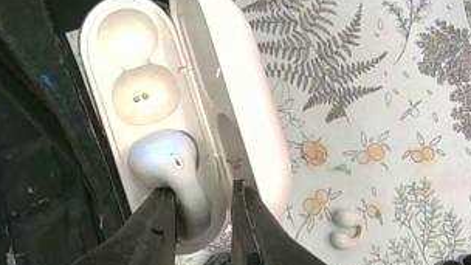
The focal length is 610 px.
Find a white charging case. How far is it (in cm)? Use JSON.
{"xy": [205, 48], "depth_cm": 14.2}
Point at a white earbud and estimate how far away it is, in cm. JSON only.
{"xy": [347, 219], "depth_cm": 42.3}
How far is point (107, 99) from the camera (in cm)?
14.9
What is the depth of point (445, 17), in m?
0.461
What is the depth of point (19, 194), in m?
0.455
